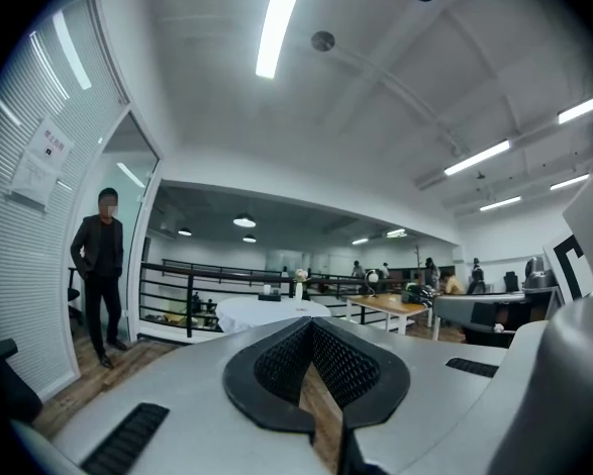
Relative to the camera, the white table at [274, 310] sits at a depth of 1.19 m.
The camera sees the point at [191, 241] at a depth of 6.10 m.
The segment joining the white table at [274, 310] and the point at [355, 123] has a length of 3.24 m.
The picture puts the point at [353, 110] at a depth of 2.13 m.
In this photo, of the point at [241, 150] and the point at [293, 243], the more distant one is the point at [293, 243].
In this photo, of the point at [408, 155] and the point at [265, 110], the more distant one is the point at [408, 155].
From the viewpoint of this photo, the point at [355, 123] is 2.37 m away.
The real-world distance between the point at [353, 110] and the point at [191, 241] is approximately 7.24 m.
